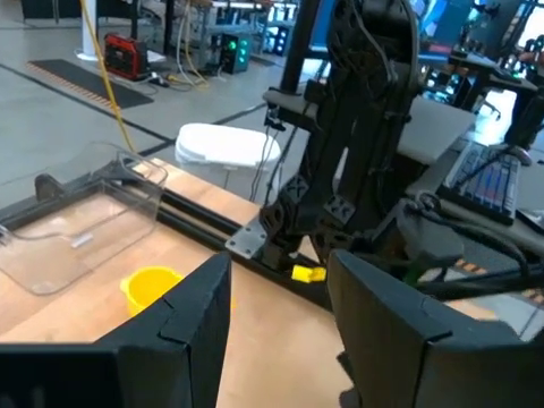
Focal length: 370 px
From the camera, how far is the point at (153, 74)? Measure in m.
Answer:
4.05
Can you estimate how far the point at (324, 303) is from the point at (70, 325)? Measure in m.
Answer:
0.35
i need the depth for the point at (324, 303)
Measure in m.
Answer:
0.56
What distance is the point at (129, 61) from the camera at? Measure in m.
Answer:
3.82
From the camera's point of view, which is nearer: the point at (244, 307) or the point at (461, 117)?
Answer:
point at (244, 307)
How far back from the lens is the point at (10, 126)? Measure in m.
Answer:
2.52
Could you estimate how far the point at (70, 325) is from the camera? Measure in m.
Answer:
0.44
